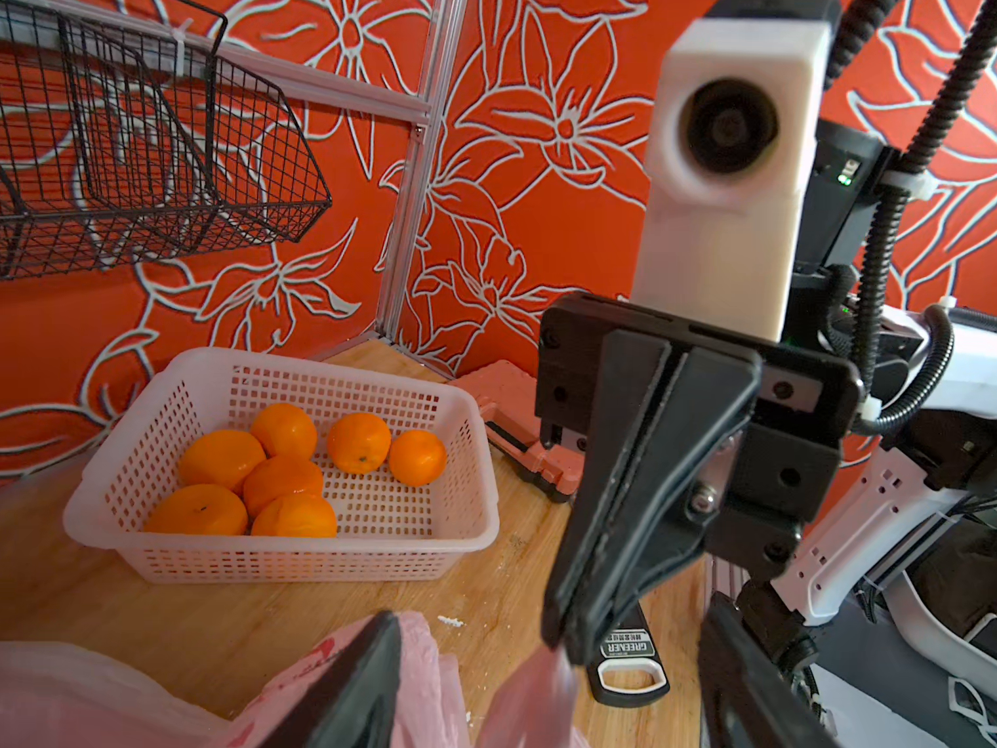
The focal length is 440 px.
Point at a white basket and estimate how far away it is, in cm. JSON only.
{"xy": [321, 565], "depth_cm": 43.1}
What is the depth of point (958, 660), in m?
0.689
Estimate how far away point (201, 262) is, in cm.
53.0
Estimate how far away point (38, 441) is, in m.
0.453
